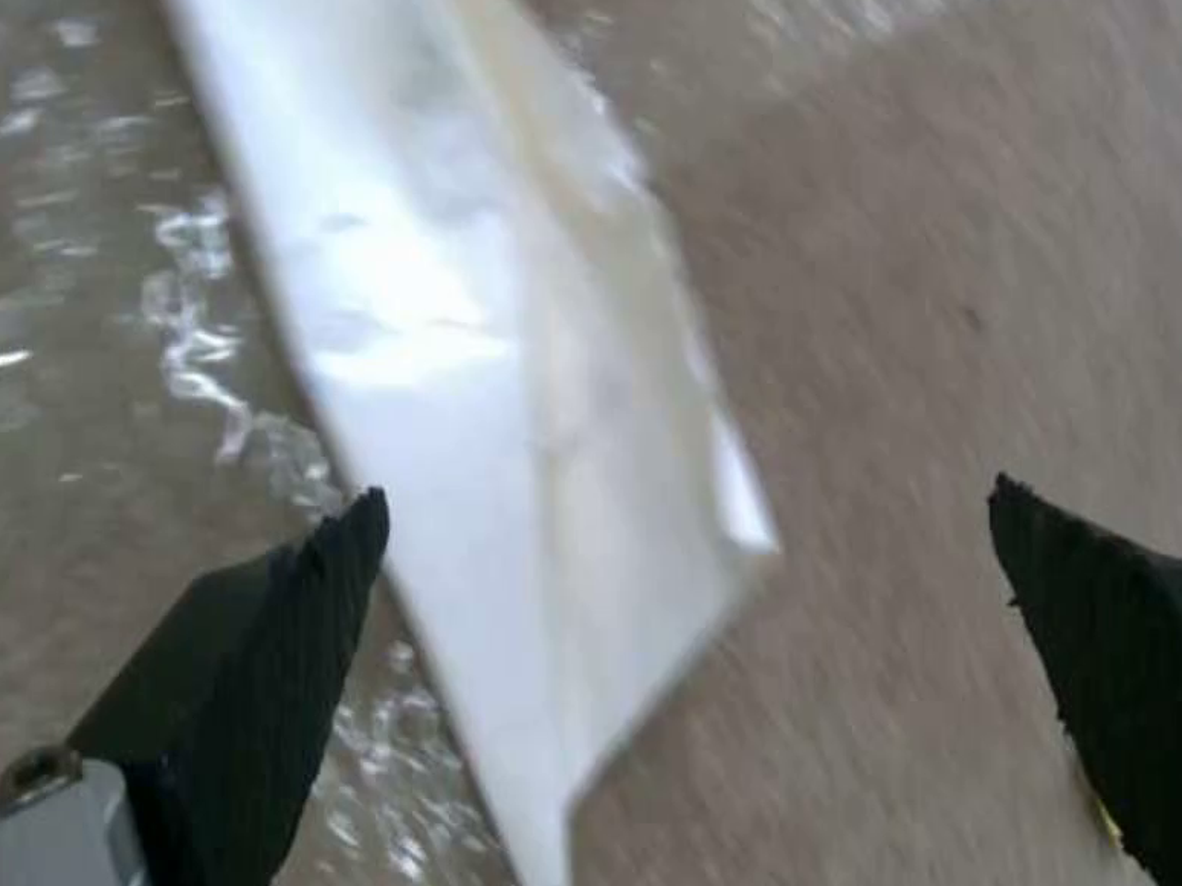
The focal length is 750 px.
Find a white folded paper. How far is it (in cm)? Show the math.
Position in the image: (510, 428)
Opposite edges: (328, 442), (697, 310)
Apparent span = √((697 - 328)² + (442 - 310)²) = 392 px
True span ≈ 11.9 cm
Distance from the camera = focal length × true span / apparent span = 750 × 11.9 / 392 = 22.8 cm
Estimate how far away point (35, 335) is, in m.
0.166
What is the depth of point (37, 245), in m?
0.166
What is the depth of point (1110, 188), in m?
0.360
